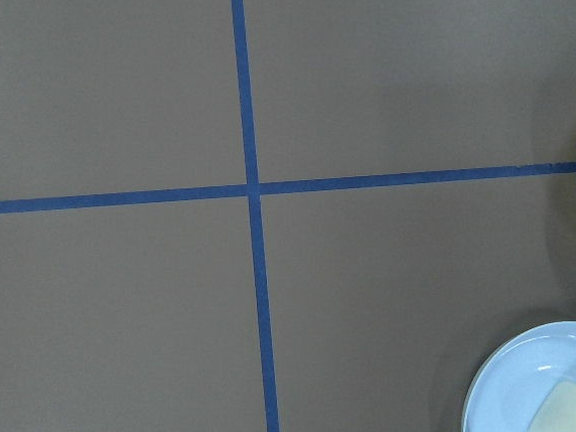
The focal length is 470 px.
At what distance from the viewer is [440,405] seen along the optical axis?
0.40m

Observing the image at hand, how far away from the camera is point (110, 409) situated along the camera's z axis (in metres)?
0.37

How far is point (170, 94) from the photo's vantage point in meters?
0.39

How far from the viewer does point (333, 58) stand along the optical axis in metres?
0.41

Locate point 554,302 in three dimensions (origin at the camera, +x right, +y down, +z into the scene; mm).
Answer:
(234, 76, 415)

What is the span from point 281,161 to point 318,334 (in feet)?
0.49

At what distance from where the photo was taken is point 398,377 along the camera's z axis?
15.59 inches

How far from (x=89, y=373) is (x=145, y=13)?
29.8cm

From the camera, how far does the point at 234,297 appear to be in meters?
0.38

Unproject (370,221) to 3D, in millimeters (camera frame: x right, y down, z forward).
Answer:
(70, 4, 401)

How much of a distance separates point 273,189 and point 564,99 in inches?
10.92

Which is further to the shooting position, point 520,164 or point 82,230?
point 520,164

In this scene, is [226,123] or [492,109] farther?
[492,109]

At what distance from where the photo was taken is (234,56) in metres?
0.40

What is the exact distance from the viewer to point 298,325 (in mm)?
389

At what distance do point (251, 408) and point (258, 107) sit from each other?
0.25 meters

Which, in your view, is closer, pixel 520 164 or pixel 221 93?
pixel 221 93

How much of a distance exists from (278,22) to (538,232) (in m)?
0.29

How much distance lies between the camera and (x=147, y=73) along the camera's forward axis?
38.6cm

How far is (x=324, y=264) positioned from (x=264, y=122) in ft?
0.43

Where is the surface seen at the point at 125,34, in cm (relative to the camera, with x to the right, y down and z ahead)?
(-13.5, -15.1, 38.6)
